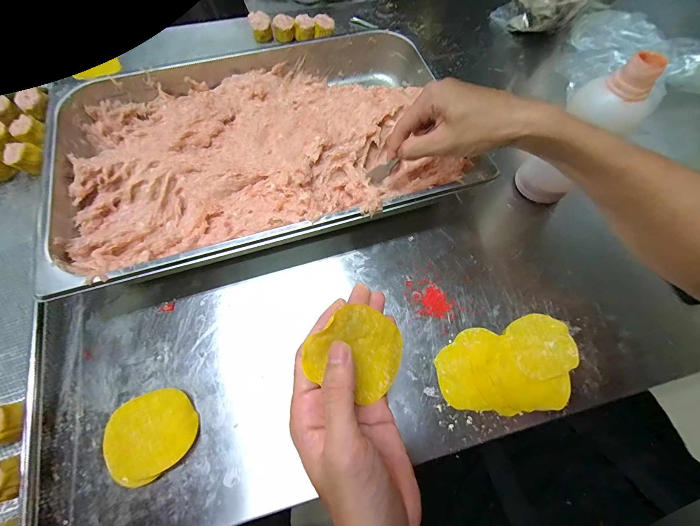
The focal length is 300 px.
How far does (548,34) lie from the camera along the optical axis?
1.937 ft

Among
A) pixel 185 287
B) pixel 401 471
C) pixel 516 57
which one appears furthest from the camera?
pixel 516 57

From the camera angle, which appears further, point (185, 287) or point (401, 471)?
point (185, 287)

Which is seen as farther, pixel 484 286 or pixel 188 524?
pixel 484 286

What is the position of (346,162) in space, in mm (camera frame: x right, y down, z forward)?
(-5, -133, 401)

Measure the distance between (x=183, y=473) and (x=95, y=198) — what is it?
1.147 feet

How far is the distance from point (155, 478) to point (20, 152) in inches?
17.80

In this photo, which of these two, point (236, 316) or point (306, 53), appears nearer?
point (236, 316)

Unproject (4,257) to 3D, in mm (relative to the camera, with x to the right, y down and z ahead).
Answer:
(-435, -7, 380)

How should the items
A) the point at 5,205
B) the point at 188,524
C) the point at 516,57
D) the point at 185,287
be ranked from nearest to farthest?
1. the point at 188,524
2. the point at 185,287
3. the point at 5,205
4. the point at 516,57

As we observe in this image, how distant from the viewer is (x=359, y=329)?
231 mm

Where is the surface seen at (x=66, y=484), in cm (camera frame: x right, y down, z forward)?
(-28.3, 22.1, 30.1)

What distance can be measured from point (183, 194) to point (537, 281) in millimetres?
456

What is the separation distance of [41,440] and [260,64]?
550mm

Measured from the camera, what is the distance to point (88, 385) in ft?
1.095

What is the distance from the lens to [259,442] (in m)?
0.312

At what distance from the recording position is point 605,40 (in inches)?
23.11

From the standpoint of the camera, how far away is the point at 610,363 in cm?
34.4

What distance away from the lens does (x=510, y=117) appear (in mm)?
273

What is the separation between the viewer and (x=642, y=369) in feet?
1.128

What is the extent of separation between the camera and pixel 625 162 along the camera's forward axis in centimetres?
25.4

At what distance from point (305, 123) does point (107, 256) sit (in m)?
0.295

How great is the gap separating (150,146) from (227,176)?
12.6cm
